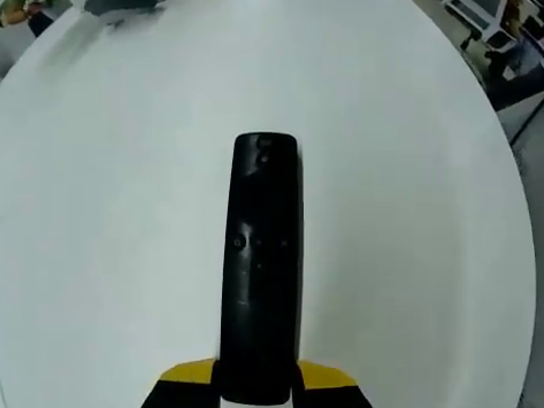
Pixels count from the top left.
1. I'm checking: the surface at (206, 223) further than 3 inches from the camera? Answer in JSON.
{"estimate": true}
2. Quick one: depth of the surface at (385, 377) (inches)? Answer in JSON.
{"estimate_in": 4.4}
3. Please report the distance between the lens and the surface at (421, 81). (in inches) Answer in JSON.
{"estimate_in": 7.7}
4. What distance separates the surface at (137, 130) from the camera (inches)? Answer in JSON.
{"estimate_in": 6.7}
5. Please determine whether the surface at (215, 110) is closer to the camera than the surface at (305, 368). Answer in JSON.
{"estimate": false}
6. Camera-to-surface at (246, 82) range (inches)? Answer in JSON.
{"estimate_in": 7.2}
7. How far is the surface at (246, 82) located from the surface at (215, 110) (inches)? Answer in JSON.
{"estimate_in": 1.5}
